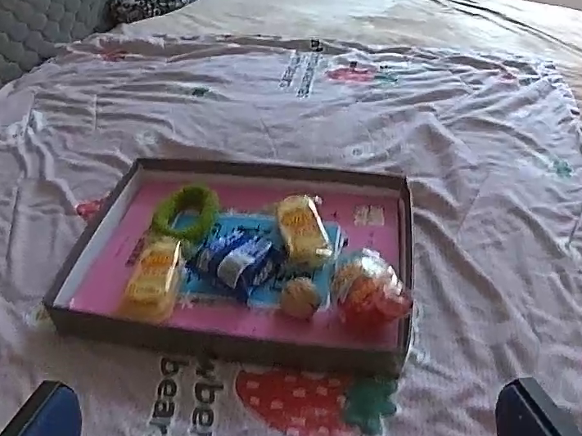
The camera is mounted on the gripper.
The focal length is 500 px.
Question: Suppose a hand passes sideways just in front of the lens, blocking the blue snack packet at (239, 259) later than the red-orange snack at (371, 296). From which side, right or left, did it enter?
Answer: right

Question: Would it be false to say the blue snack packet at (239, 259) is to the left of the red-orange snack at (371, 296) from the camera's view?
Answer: no

